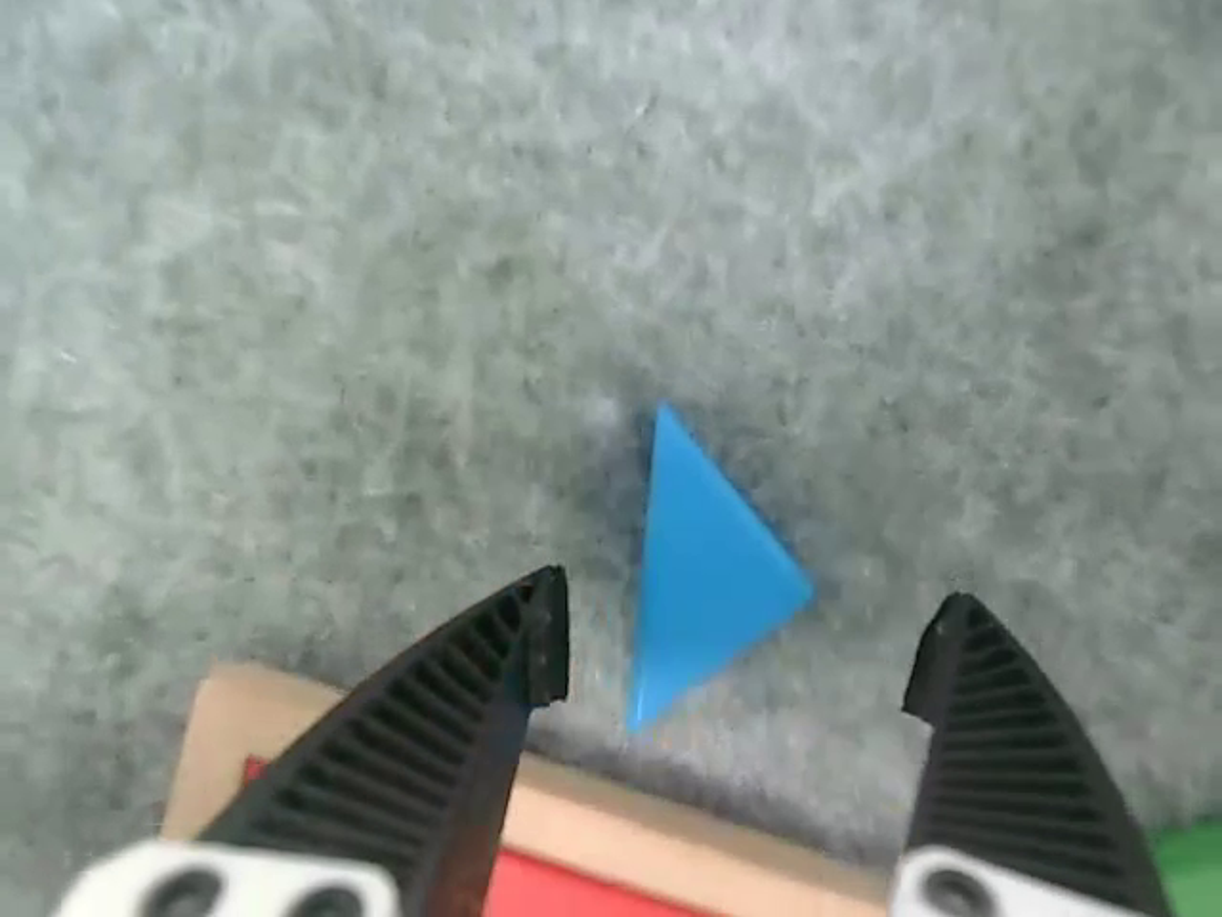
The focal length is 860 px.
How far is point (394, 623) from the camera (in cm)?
13.4
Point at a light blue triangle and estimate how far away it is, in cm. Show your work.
Position in the image: (709, 564)
Opposite edges: (641, 566), (812, 581)
Size in the image = √((812 − 641)² + (581 − 566)²) = 172 px
Actual size ≈ 2.5 cm
Depth = focal length × actual size ÷ size in the image = 860 × 2.5 ÷ 172 = 12.5 cm
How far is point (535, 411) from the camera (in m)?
0.128
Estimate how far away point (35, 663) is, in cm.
13.7
